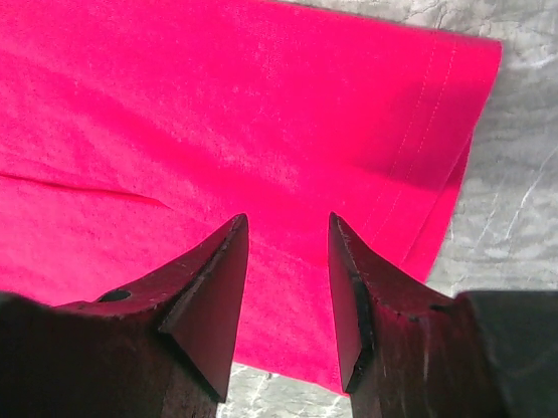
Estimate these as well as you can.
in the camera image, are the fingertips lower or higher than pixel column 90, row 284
The fingertips are higher in the camera image.
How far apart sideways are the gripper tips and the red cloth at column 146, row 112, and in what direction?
Approximately 6.6 cm left.
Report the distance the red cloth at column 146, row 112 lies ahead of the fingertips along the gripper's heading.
Something like 5.7 cm.
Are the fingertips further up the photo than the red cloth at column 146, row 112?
No.
